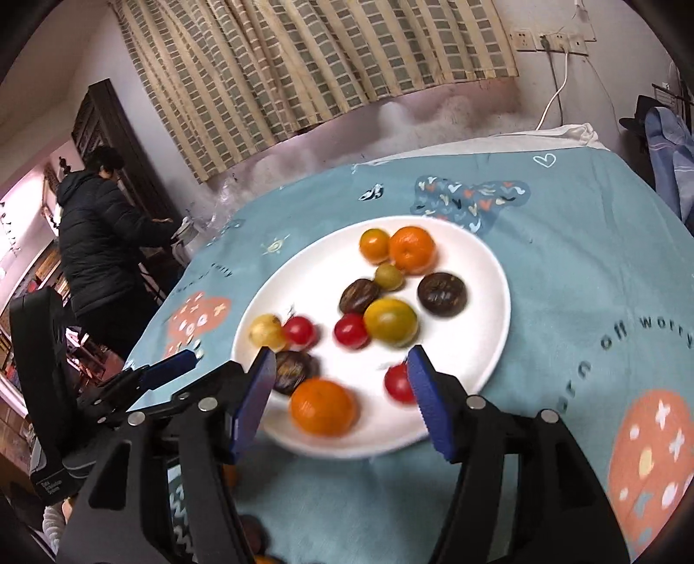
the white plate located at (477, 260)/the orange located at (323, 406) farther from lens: The white plate
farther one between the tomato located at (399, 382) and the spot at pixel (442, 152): The spot at pixel (442, 152)
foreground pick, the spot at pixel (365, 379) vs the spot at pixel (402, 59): The spot at pixel (365, 379)
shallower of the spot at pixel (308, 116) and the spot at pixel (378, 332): The spot at pixel (378, 332)
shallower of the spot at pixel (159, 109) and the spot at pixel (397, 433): The spot at pixel (397, 433)
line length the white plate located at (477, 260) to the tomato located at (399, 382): 0.13 m
